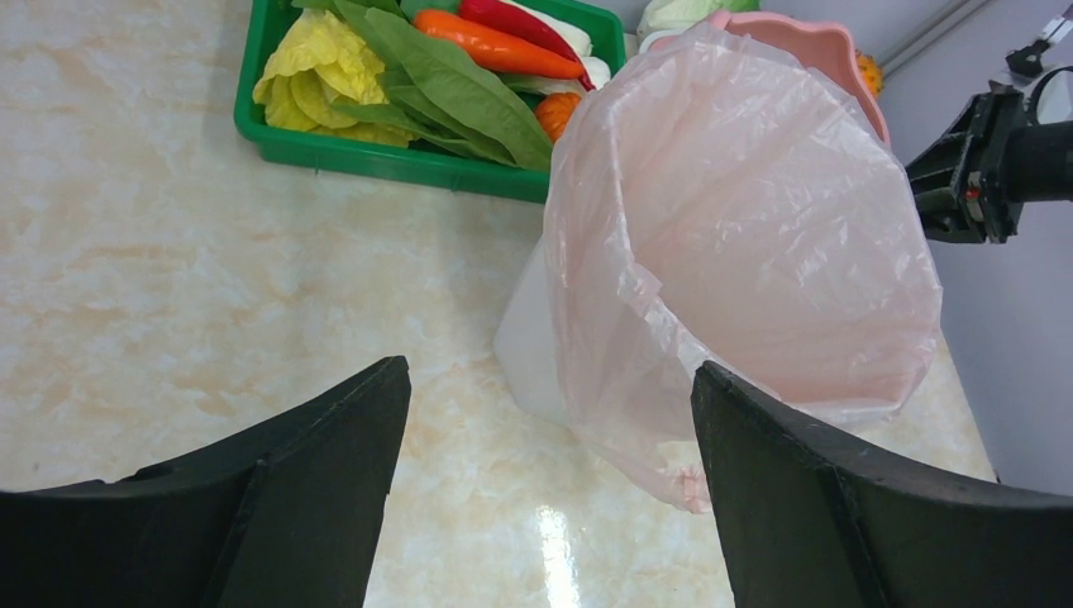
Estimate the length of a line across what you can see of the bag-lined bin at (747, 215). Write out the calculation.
Real size ≈ 33.2 cm
Edges: (496, 355), (906, 179)
Size in pixels = √((906 - 496)² + (355 - 179)²) = 446 px
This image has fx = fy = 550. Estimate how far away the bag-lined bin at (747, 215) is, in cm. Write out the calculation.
Depth = focal length × real size / size in pixels = 550 × 33.2 / 446 = 40.9 cm
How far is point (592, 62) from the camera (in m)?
0.595
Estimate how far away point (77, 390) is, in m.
0.383
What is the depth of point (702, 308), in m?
0.408
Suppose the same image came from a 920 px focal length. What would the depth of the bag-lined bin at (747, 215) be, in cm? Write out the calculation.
Depth = focal length × real size / size in pixels = 920 × 33.2 / 446 = 68.5 cm
